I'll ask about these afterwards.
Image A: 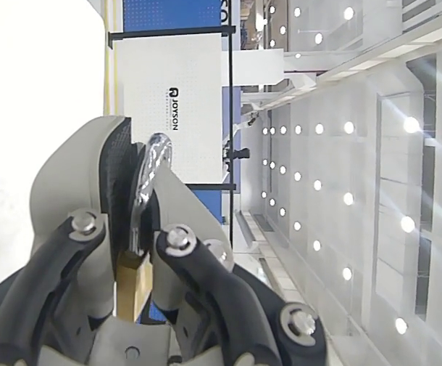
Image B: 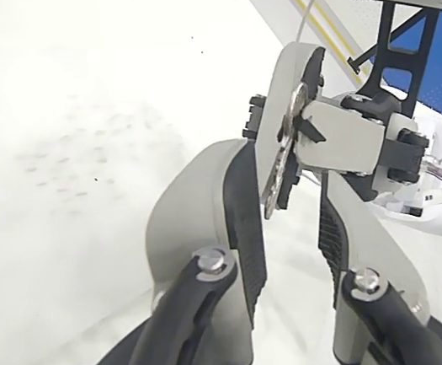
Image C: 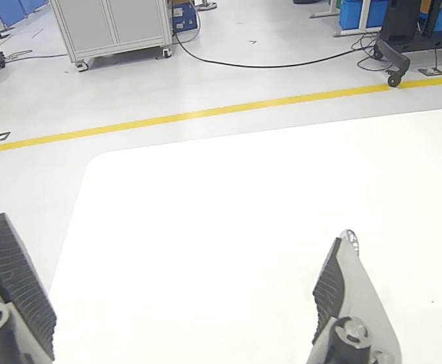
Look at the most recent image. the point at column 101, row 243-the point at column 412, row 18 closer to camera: point at column 101, row 243
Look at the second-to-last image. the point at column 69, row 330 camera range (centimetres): 26
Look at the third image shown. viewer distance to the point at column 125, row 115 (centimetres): 205
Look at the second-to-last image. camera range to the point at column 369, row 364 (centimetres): 8
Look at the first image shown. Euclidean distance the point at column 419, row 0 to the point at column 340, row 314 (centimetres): 544
